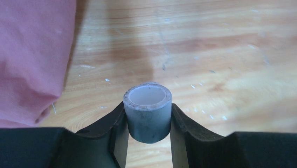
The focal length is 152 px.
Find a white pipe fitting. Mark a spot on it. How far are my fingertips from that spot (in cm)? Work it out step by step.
Where the fingertips would meet: pixel (150, 104), depth ~ 14.9 cm
White pipe fitting: pixel (148, 111), depth ~ 9.6 cm
Ahead = object depth - fingertip depth = 9.6 - 14.9 = -5.3 cm
Right of the fingertips ~ -0.1 cm
Down from the fingertips ~ -0.2 cm
Total distance = sqrt(ahead**2 + right**2 + down**2) = sqrt((-5.3)**2 + (-0.1)**2 + (-0.2)**2) = 5.3 cm
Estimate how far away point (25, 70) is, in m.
0.118
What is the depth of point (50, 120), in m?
0.181
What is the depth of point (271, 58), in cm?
19.3
